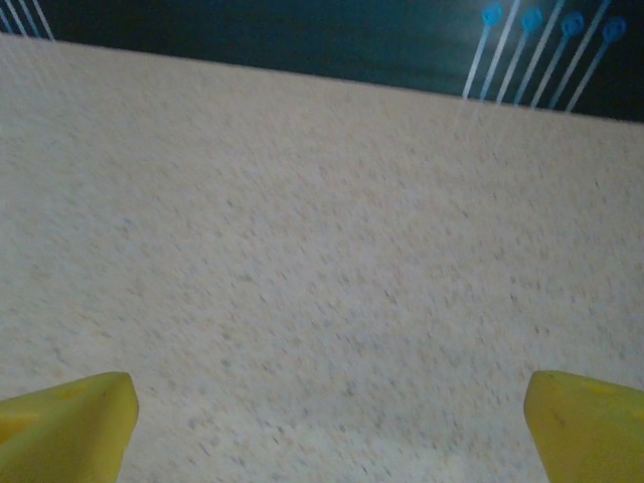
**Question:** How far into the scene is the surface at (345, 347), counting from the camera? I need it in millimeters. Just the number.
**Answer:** 243

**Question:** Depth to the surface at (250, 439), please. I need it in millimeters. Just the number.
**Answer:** 208

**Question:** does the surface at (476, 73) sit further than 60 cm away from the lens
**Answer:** No.

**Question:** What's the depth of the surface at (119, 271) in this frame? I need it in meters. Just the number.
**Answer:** 0.272

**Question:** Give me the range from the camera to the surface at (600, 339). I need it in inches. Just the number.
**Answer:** 10.0

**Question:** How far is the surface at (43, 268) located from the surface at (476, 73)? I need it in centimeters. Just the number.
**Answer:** 43.7

